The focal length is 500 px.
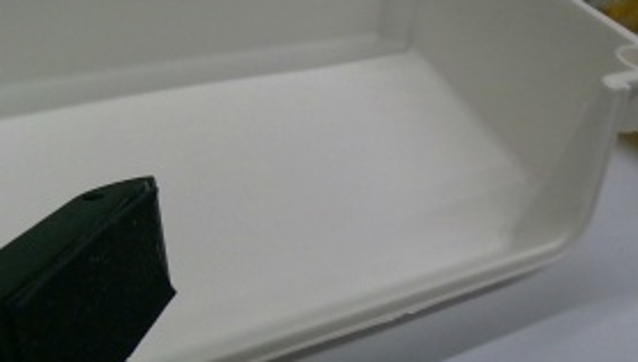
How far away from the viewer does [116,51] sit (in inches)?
11.05

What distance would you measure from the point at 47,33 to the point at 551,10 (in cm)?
24.0

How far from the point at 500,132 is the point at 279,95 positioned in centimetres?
11.9

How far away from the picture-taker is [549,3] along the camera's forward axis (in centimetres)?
19.9

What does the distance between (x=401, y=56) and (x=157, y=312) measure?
254mm

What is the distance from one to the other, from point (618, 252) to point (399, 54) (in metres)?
0.17

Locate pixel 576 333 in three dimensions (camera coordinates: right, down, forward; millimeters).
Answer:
(95, 56, 172)

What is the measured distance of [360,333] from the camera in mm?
174

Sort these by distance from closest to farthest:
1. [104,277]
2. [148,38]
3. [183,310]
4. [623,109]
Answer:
[104,277]
[623,109]
[183,310]
[148,38]

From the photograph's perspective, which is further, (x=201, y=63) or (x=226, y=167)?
(x=201, y=63)

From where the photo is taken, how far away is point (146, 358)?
0.17m

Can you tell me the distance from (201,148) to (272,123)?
1.50 inches

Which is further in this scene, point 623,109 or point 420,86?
point 420,86

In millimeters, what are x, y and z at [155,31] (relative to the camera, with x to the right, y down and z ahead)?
(-87, -80, 281)

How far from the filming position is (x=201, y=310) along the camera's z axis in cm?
18.2

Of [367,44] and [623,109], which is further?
[367,44]

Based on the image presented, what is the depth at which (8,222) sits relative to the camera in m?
0.21

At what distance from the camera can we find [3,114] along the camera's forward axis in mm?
260

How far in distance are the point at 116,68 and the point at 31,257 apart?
237 mm

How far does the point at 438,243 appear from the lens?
203 mm

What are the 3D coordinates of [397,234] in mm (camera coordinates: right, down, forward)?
(33, 22, 206)

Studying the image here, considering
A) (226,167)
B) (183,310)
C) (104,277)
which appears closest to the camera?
(104,277)

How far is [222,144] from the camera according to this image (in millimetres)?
248
